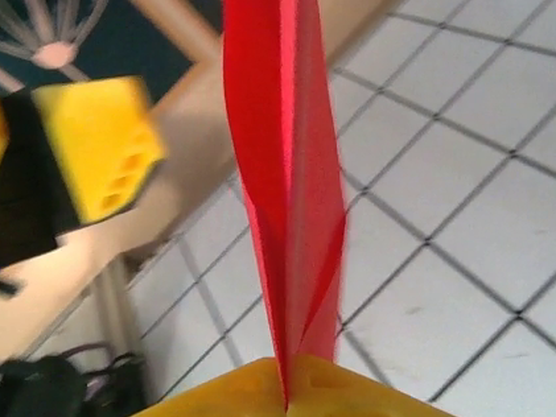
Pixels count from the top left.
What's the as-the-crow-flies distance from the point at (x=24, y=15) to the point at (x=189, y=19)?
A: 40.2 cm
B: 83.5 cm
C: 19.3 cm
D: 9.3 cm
C: 19.3 cm
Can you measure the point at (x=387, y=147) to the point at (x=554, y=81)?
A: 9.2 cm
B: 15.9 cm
B: 15.9 cm
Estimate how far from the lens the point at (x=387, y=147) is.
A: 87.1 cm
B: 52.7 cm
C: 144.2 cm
B: 52.7 cm
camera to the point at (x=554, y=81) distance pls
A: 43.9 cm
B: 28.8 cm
A: 43.9 cm
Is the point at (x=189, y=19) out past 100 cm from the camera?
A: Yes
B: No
B: No
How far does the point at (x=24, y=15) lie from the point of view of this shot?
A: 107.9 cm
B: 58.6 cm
B: 58.6 cm
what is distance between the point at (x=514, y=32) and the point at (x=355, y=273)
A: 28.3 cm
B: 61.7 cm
A: 28.3 cm
